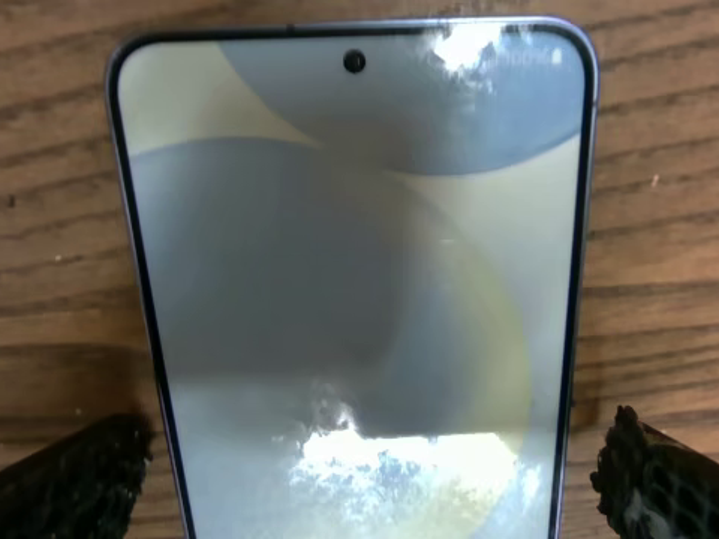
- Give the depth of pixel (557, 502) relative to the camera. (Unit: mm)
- 100 millimetres
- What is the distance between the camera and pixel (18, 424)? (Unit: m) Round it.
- 0.10 metres
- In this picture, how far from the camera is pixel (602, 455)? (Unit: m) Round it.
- 0.10 metres
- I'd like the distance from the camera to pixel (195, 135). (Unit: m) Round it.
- 0.08 metres
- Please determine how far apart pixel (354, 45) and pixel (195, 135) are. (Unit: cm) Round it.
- 3 centimetres
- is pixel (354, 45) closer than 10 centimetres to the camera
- yes
